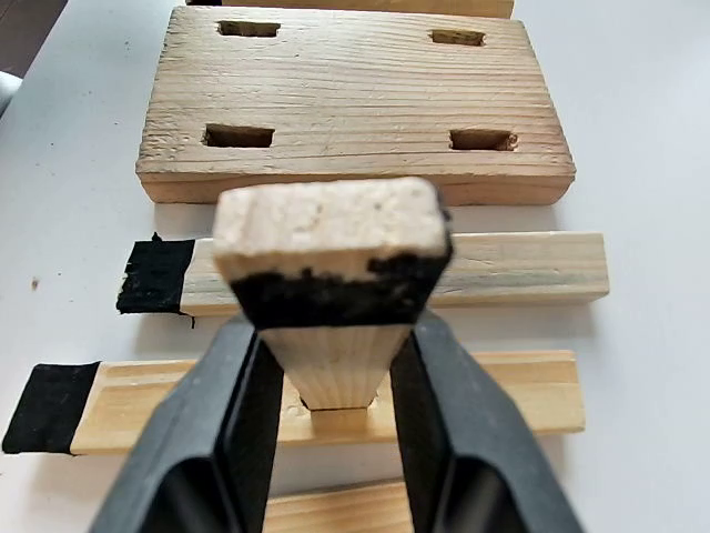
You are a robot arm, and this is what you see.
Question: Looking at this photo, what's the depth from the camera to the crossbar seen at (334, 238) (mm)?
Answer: 51 mm

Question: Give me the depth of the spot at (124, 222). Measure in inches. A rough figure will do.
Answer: 7 in

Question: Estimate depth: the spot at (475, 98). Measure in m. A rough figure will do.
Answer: 0.18 m

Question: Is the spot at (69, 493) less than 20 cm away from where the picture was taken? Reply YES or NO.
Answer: YES

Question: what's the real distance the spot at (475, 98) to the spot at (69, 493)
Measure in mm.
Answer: 248 mm

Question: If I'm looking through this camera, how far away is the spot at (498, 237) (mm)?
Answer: 155 mm

